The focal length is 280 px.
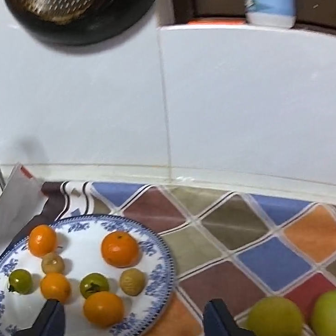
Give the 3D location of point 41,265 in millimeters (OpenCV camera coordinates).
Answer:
(-141, 106, 280)

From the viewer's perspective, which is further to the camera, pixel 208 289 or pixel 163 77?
pixel 163 77

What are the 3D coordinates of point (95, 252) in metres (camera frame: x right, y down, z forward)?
(-0.087, 0.100, 0.319)

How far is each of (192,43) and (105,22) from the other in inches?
4.00

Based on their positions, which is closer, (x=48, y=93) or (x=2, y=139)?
(x=48, y=93)

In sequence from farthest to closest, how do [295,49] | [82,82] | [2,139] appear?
[2,139]
[82,82]
[295,49]

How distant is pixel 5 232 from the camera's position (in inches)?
13.47

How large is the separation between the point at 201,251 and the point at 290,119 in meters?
0.191

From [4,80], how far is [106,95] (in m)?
0.182

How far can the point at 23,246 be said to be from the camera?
1.054 ft

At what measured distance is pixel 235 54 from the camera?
30.3 cm

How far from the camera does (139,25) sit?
1.024 feet

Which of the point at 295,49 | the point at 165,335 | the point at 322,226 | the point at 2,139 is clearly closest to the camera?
the point at 165,335

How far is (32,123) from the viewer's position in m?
0.410

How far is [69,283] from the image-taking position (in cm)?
25.1

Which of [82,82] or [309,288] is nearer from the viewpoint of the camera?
[309,288]

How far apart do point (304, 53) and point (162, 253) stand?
0.281m

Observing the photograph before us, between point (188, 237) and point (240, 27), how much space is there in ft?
0.850

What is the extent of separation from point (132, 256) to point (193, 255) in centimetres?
7.1

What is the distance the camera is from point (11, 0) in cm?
28.0

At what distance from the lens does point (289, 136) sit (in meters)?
0.326

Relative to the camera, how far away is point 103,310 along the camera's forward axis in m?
0.217

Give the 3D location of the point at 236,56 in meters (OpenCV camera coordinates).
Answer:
(0.080, -0.131, 0.303)
